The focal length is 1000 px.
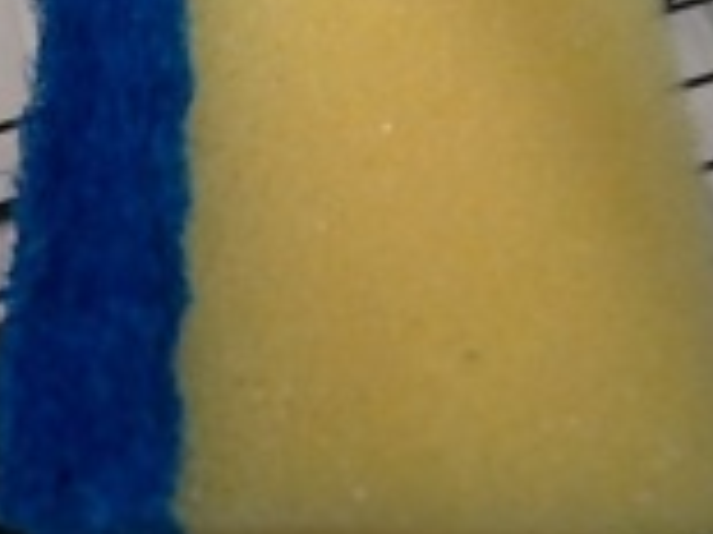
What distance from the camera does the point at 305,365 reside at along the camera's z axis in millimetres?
47

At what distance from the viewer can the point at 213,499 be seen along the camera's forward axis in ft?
0.146

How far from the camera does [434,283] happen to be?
0.050 metres

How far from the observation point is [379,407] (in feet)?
0.155

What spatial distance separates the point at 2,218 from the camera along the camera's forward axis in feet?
0.709

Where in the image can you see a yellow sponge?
[462,191]
